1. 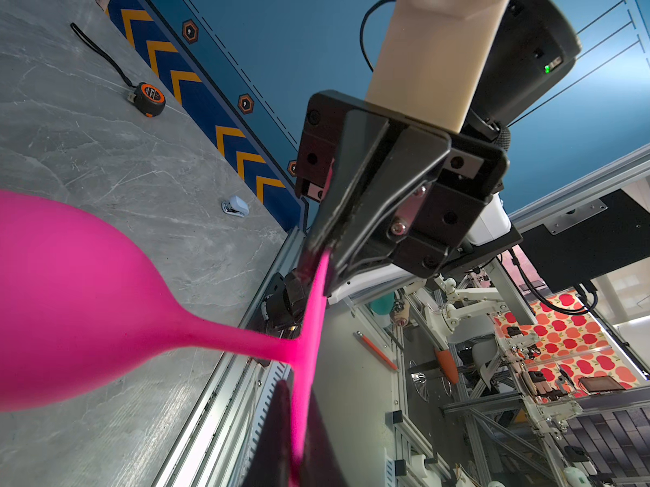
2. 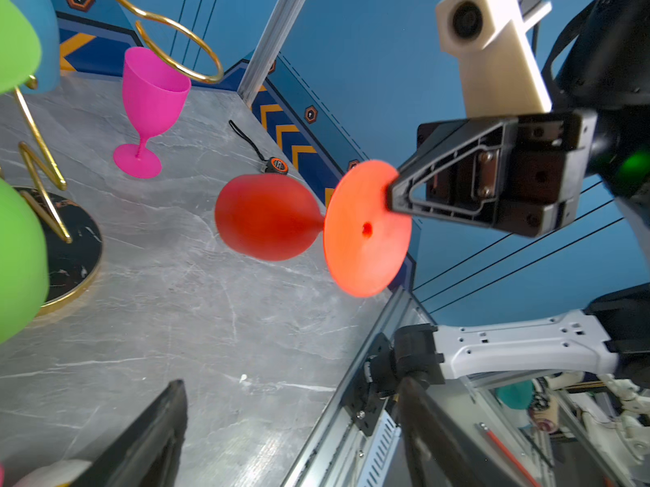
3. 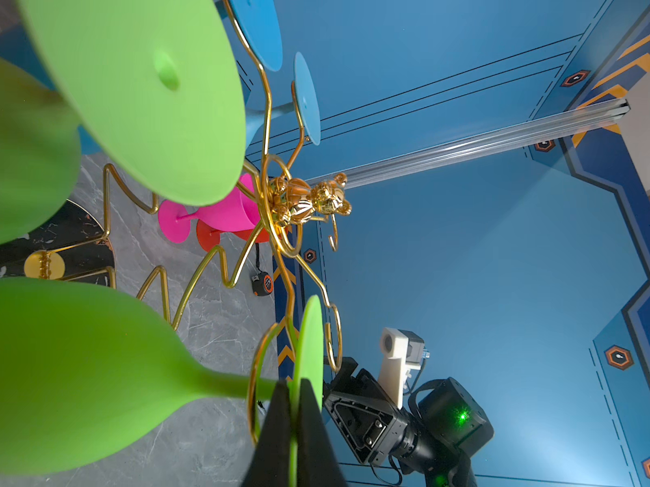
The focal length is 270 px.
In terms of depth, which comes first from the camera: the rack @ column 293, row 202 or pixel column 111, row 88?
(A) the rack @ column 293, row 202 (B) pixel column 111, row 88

(B)

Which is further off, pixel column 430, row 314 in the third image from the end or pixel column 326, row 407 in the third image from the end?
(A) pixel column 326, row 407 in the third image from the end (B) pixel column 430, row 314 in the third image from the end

(B)

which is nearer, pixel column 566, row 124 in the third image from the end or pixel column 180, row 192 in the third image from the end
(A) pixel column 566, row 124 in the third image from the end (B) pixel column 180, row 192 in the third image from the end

(B)

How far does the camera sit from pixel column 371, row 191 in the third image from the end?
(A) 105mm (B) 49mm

(A)

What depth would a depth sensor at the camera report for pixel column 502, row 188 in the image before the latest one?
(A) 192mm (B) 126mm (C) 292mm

(A)

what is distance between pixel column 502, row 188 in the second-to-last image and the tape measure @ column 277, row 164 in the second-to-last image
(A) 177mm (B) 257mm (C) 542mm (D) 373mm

(C)

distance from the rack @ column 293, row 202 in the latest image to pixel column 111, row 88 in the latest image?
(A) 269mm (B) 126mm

(B)

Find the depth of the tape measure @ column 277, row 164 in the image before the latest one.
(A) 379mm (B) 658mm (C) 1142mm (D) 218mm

(B)

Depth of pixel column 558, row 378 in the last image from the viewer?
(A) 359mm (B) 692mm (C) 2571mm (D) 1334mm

(B)

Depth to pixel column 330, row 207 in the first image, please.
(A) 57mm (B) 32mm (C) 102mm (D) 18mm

(C)

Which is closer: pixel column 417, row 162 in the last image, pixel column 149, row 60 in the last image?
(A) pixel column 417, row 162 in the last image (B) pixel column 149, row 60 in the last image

(B)

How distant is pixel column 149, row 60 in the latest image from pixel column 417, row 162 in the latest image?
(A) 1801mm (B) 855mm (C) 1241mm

(B)

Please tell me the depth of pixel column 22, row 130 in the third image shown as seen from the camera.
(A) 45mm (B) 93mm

(B)

